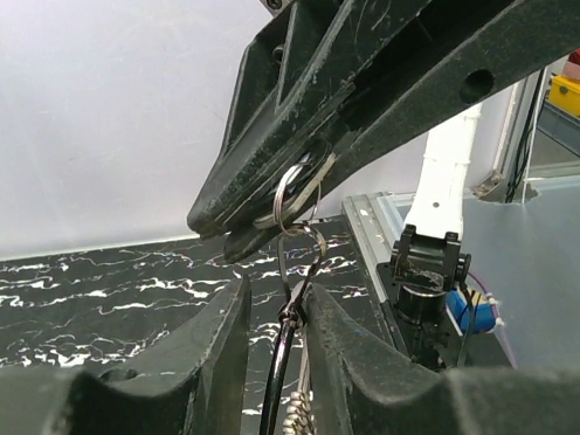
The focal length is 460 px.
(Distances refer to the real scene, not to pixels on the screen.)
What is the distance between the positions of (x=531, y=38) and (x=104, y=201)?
0.777m

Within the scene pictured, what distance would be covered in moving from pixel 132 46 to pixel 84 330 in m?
0.404

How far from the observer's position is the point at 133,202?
791mm

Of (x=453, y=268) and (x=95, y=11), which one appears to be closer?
(x=453, y=268)

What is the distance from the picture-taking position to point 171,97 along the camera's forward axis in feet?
2.262

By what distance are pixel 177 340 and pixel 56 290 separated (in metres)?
0.705

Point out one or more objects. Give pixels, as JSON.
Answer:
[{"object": "keyring", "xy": [280, 198]}]

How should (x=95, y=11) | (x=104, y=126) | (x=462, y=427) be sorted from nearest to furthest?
(x=462, y=427) → (x=95, y=11) → (x=104, y=126)

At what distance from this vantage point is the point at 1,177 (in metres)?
0.737

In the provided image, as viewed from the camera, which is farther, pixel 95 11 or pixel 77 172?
pixel 77 172

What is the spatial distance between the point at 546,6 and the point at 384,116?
41 millimetres

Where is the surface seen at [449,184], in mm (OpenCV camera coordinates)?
(174, -36, 504)

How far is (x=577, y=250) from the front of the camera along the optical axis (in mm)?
714

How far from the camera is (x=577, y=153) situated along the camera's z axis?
7.926 ft

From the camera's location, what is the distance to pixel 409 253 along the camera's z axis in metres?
0.529

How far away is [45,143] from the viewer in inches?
27.93

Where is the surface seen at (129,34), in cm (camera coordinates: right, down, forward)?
(-22.1, -25.1, 63.2)

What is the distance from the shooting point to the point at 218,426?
78 mm
